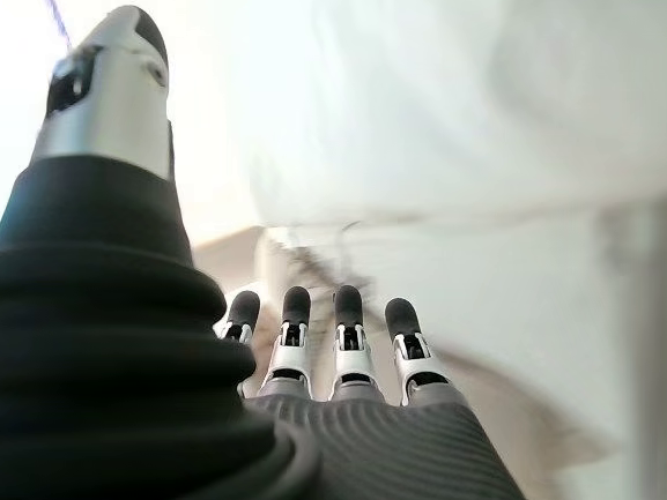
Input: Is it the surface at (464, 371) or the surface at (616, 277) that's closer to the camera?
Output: surface at (616, 277)
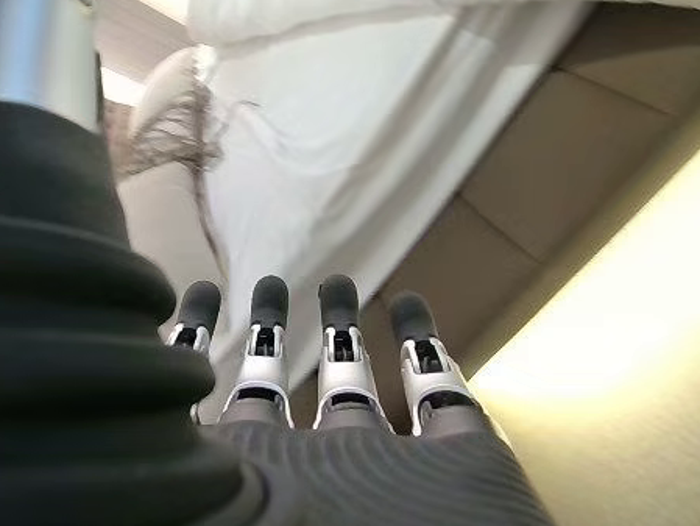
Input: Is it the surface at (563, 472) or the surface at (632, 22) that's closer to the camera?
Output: surface at (632, 22)
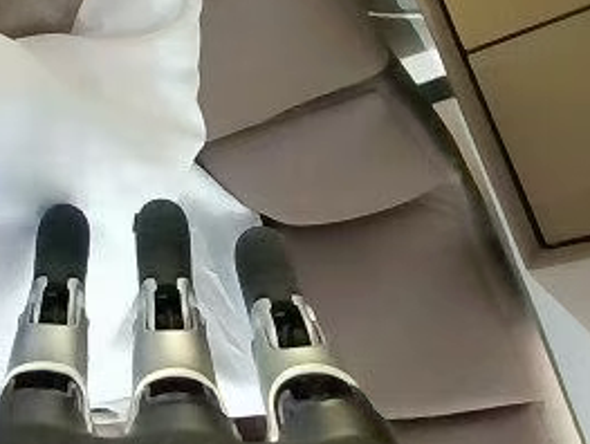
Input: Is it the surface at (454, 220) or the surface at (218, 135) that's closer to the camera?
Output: surface at (218, 135)
